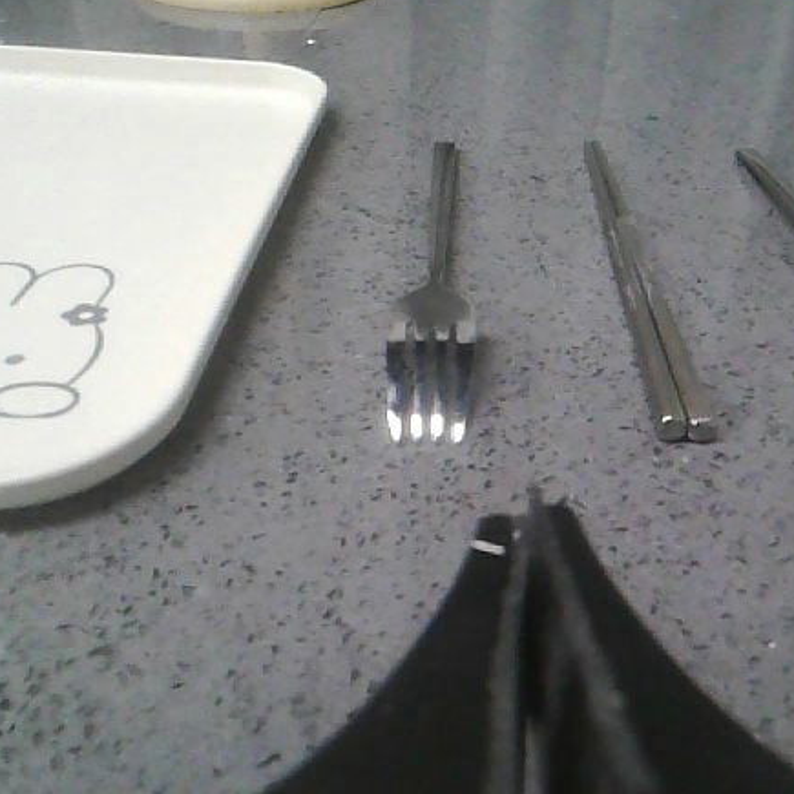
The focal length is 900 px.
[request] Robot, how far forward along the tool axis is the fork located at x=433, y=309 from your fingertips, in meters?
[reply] 0.129 meters
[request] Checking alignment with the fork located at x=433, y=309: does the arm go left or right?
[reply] left
